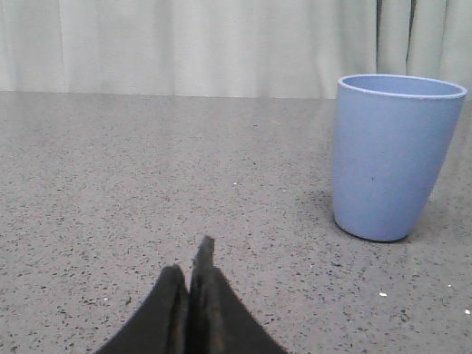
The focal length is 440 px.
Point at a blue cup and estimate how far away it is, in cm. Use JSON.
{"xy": [396, 120], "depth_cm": 26.9}
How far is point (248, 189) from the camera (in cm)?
40.3
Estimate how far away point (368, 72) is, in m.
0.751
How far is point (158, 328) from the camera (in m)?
0.080
